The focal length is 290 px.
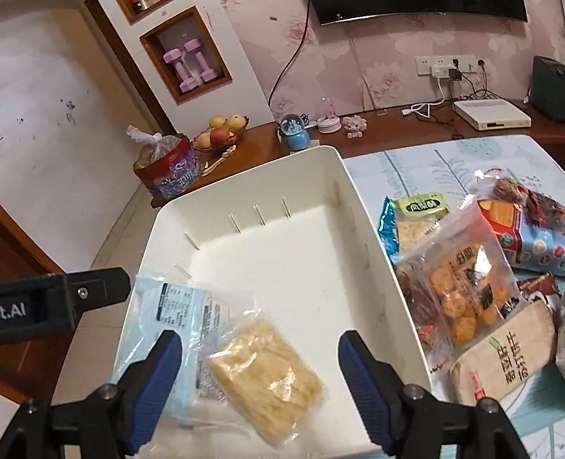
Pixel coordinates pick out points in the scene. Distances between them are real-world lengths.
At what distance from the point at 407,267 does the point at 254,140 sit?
97.3cm

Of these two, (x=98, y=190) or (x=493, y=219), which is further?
(x=98, y=190)

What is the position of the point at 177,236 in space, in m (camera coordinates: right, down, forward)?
(-0.146, 0.008, 0.378)

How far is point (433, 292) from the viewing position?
0.198m

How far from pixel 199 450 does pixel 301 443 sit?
9.7 centimetres

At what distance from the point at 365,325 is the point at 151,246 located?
0.256 m

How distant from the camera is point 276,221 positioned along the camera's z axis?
15.40 inches

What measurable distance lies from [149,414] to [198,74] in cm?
132.9

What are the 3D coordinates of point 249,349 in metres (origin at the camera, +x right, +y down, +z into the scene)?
(-0.026, 0.096, 0.213)

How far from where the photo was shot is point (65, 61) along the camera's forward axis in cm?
147.6

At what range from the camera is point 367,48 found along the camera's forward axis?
101.9 centimetres

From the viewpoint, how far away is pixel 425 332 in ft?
0.634

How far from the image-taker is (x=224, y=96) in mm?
1123

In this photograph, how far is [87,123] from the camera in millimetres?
1732

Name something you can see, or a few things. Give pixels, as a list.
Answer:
- white bin (370, 237)
- pale blue snack packet (185, 312)

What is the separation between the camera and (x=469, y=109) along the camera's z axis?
0.945 meters

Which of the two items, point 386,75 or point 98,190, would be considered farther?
point 98,190

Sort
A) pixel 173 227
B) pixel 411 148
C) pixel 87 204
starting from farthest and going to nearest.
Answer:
pixel 87 204
pixel 411 148
pixel 173 227
